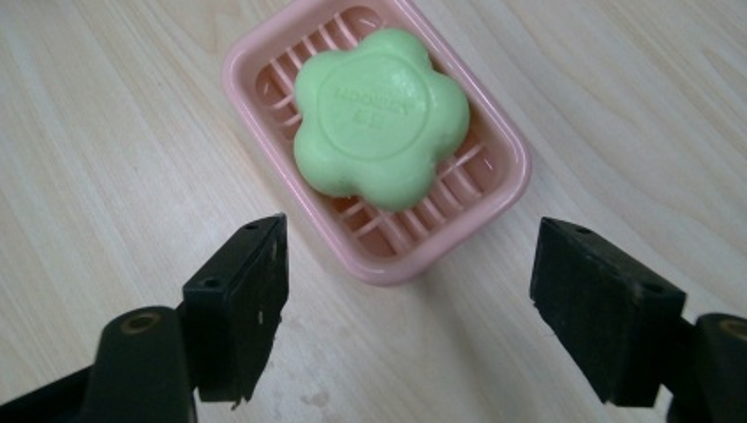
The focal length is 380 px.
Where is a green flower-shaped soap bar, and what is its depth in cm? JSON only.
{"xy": [384, 110], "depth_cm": 13.1}
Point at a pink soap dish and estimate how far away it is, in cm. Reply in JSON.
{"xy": [388, 244], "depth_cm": 16.2}
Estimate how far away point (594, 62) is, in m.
0.178
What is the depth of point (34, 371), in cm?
18.3
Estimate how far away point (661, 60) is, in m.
0.175
